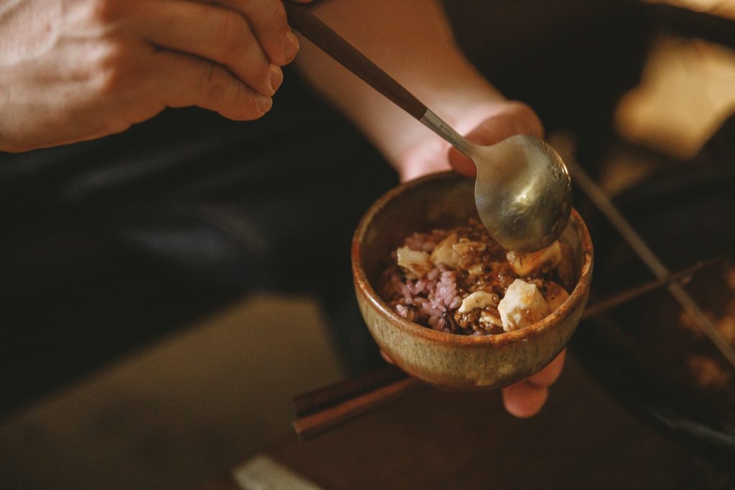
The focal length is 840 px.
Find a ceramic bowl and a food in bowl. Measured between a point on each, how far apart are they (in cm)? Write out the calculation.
Ceramic bowl: pixel (442, 346), depth ~ 35.2 cm
Food in bowl: pixel (474, 281), depth ~ 39.6 cm
Difference across the image ~ 3.1 cm
Depth difference = 39.6 - 35.2 = 4.4 cm
Total distance = sqrt(difference across the image**2 + depth difference**2) = sqrt(3.1**2 + 4.4**2) = 5.4 cm
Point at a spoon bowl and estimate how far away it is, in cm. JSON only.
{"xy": [522, 192], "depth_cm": 40.6}
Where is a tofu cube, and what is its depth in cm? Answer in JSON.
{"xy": [522, 305], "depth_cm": 36.2}
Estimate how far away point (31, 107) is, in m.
0.399
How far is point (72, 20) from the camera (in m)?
0.356
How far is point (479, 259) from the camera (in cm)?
40.6
